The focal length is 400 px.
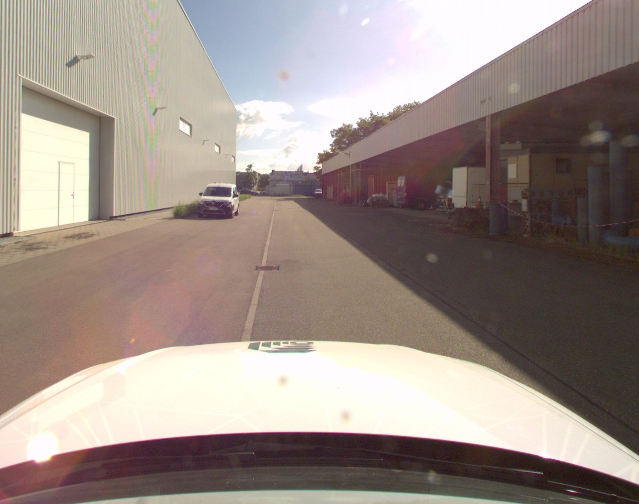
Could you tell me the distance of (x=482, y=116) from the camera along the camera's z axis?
14.3 meters

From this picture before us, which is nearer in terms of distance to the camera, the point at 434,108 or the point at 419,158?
the point at 434,108

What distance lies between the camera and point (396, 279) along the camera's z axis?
692cm

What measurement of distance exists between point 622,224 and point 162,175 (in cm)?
2152

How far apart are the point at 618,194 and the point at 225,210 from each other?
49.2 feet

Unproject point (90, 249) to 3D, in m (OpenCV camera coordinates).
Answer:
(-5.46, -0.04, 9.09)

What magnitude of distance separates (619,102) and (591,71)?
10.4 m

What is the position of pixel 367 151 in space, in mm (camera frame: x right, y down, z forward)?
(3686, -8124, 32451)

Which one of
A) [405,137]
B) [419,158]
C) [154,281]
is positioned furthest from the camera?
[419,158]

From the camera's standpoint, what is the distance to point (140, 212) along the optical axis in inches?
775

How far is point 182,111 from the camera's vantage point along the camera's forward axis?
27473mm

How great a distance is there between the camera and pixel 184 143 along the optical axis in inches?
1121

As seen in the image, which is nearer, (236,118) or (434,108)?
(434,108)

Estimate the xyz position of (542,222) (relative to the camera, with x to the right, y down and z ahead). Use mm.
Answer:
(6614, -972, 12964)

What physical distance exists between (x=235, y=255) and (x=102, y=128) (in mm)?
11079

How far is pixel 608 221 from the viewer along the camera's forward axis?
1067cm

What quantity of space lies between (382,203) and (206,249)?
21.7 meters

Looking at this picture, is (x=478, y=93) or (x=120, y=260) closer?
(x=120, y=260)

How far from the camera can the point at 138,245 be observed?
10.1 meters

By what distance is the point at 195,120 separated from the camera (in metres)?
32.0

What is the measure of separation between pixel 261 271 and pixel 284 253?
2151mm

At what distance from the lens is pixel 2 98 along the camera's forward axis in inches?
357

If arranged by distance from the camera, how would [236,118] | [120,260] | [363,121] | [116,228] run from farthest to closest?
1. [363,121]
2. [236,118]
3. [116,228]
4. [120,260]
